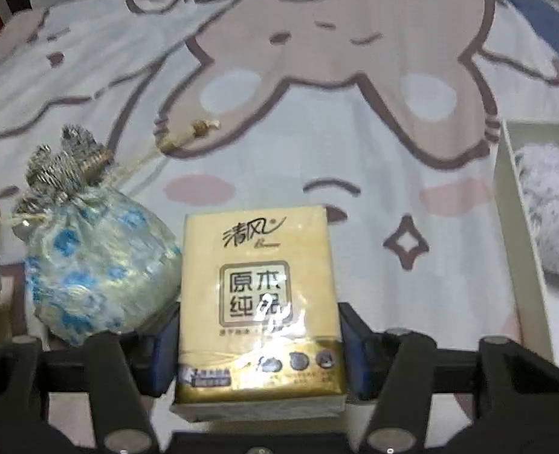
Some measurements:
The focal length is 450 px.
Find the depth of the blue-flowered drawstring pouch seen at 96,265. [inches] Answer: Approx. 8.1 in.
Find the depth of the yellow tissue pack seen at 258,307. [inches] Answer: Approx. 4.9 in.
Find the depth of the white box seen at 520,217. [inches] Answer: Approx. 7.6 in.
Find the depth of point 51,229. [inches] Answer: Approx. 8.1 in.
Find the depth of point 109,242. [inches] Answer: Approx. 8.5 in.
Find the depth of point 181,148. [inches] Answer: Approx. 12.8 in.
